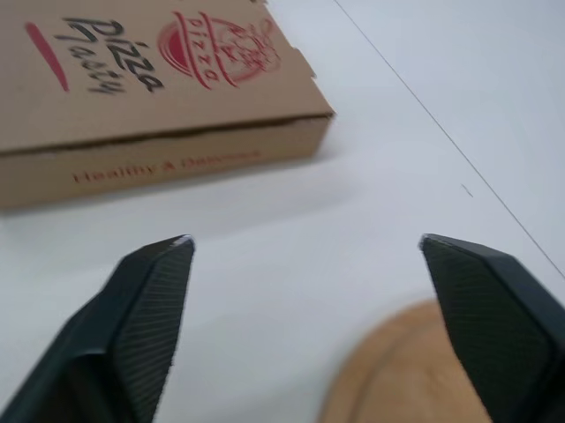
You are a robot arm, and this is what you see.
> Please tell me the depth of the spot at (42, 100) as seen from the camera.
Around 16.4 centimeters.
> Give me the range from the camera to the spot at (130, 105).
It's roughly 17.6 centimeters from the lens.
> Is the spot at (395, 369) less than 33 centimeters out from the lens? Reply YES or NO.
YES.
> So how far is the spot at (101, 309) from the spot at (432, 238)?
Somewhere around 8.3 centimeters.
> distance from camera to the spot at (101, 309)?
About 6.1 centimeters from the camera.
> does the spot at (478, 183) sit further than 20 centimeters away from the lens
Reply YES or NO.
YES.
